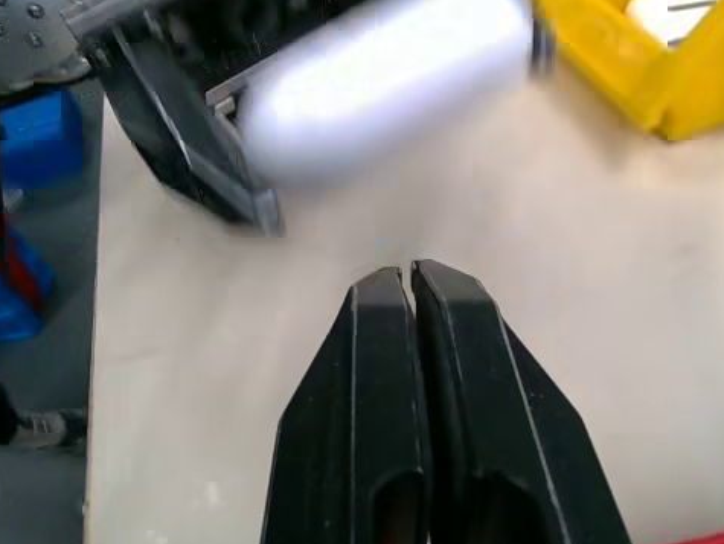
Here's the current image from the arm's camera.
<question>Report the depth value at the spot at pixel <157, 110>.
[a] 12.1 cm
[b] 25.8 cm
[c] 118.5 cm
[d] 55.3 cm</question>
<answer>a</answer>
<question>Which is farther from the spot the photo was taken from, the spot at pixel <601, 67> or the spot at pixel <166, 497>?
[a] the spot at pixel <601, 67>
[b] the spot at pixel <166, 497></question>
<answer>a</answer>
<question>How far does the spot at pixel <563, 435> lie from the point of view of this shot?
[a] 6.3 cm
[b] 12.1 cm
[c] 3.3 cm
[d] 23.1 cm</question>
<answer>a</answer>
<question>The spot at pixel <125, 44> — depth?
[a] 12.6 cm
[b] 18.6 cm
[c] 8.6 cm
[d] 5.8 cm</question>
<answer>a</answer>
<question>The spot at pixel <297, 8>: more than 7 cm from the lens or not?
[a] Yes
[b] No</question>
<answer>a</answer>
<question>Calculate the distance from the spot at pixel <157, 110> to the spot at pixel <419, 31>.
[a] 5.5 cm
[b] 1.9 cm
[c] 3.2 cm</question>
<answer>a</answer>
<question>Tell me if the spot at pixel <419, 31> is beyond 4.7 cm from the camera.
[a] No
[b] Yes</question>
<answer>b</answer>
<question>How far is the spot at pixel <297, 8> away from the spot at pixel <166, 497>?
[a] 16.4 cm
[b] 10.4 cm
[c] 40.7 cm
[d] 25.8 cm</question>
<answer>a</answer>
